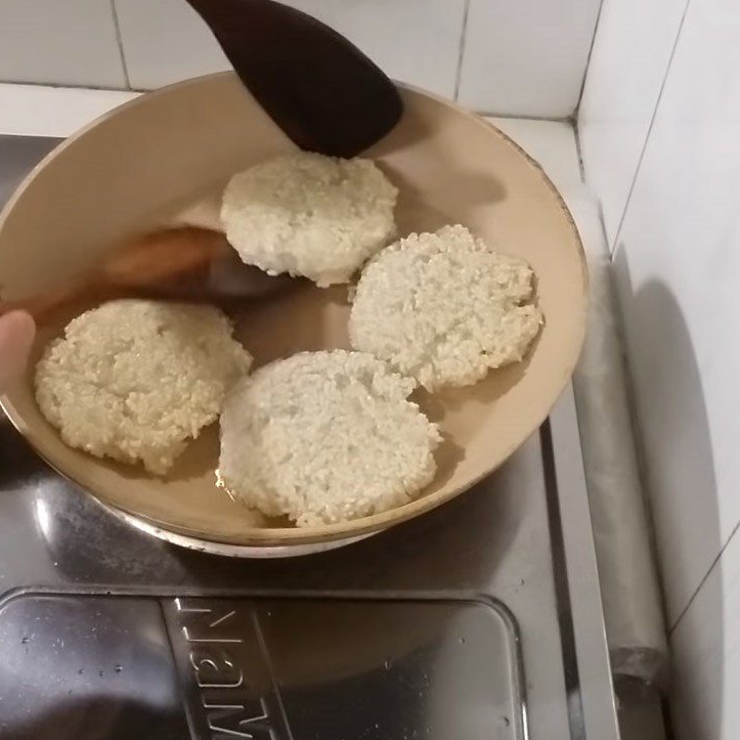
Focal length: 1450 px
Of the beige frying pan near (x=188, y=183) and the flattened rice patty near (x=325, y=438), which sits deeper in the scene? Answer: the beige frying pan
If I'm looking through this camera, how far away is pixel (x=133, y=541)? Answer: approximately 643mm
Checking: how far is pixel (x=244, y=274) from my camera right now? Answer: approximately 701mm
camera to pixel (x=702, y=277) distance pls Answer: approximately 616mm
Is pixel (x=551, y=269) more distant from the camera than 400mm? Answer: yes
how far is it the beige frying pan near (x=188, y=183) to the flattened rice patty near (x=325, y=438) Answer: approximately 177mm
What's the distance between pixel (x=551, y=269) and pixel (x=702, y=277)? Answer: approximately 76mm
